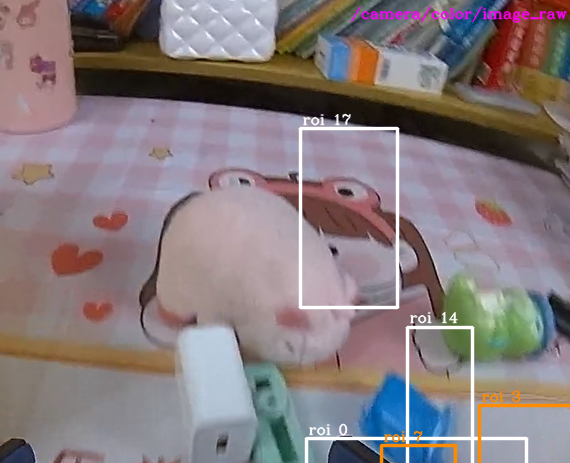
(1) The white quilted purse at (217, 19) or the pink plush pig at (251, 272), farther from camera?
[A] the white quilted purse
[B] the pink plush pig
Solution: [A]
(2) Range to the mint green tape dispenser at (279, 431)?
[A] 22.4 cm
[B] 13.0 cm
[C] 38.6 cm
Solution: [A]
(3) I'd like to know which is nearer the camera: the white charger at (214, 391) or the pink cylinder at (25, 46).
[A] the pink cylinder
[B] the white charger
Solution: [B]
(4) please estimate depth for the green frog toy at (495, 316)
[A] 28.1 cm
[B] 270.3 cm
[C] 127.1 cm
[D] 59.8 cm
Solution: [A]
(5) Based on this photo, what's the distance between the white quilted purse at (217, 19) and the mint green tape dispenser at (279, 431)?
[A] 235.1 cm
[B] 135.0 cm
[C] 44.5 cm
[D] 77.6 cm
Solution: [C]
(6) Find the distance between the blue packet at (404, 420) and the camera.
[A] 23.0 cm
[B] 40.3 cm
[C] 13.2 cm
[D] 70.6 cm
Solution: [A]
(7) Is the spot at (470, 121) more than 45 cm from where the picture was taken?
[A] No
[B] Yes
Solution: [B]
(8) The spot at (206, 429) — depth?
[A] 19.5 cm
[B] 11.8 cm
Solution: [A]
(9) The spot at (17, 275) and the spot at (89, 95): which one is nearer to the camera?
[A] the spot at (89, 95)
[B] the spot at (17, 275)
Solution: [B]
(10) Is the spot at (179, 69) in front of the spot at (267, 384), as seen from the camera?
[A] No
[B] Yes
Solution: [A]
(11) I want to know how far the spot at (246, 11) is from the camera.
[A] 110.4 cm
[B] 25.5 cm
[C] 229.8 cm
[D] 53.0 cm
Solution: [D]
